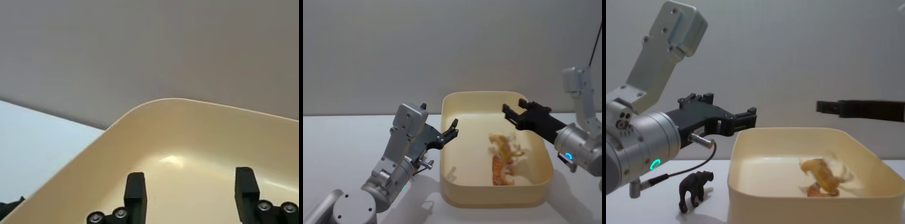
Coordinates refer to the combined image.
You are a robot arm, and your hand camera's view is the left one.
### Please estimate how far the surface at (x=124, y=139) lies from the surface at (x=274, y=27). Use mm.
196 millimetres

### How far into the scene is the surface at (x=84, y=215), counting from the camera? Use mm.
358 millimetres

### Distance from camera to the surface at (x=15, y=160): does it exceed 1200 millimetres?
Nope

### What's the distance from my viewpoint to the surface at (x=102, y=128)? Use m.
0.520 metres

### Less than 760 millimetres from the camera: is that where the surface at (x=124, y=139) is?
Yep

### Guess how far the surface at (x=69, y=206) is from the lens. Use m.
0.341 metres

